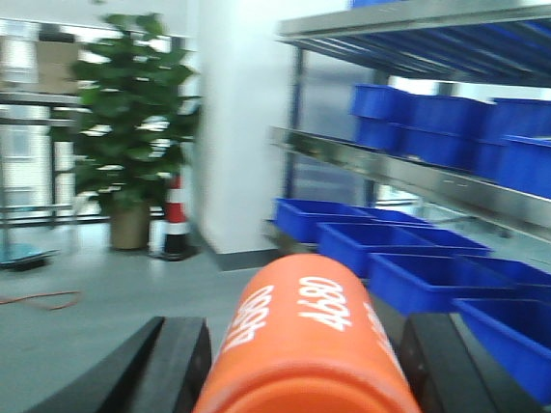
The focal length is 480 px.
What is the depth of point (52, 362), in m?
1.725
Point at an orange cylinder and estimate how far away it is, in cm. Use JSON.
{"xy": [305, 386], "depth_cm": 8.2}
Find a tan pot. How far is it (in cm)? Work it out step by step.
Pixel: (129, 226)
Endpoints: (130, 209), (130, 249)
Size in the image = 249 - 209 = 40 px
Actual size ~ 23.6 cm
Depth = focal length * actual size / size in the image = 480 * 23.6 / 40 = 283.2 cm
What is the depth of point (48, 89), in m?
2.496
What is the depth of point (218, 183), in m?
2.565
